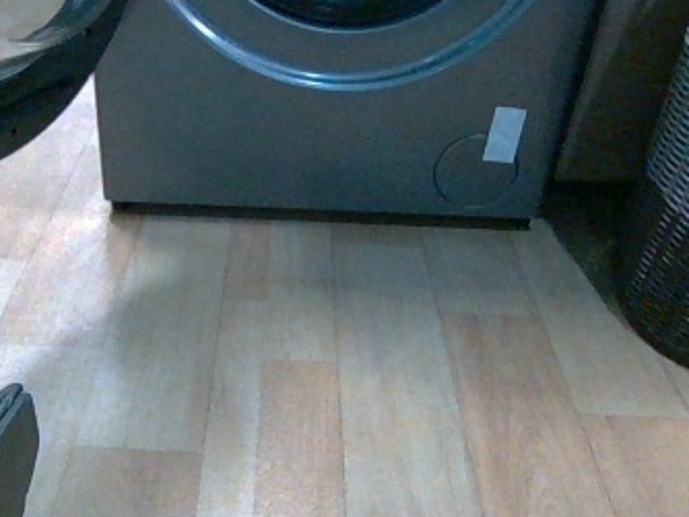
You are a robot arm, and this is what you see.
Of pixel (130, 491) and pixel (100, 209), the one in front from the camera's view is pixel (130, 491).
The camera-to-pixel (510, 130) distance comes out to 42.0 in.
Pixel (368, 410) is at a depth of 34.0 in.
